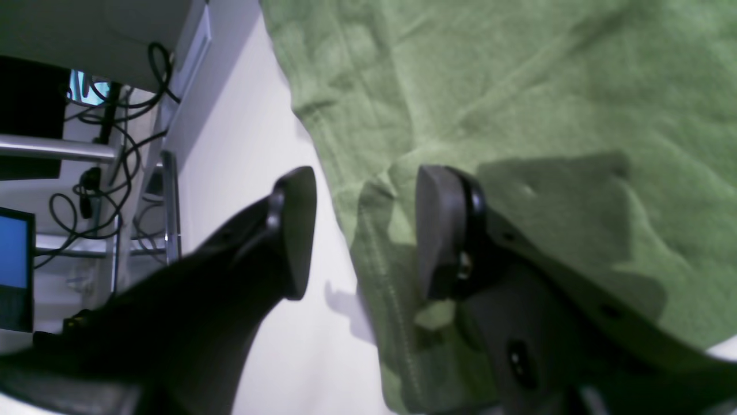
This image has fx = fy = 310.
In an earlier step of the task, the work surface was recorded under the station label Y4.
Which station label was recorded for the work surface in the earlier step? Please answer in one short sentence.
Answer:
The recorded station label was Y4.
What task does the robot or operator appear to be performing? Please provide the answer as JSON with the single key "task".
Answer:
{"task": "manipulating a green cloth on a white surface"}
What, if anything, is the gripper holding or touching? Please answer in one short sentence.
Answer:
The gripper does not appear to be holding anything, although its fingers are positioned over the green cloth.
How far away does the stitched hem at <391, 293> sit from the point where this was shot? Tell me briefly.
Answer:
The distance between the lens and the stitched hem at <391, 293> is 6.3 inches.
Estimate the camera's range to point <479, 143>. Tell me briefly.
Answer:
The estimated depth of point <479, 143> from the camera is 5.5 inches.
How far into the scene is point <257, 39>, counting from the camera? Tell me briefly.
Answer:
In camera coordinates, point <257, 39> has a depth of 12.5 inches.
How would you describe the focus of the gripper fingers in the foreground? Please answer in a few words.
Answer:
Blurred and out of focus.
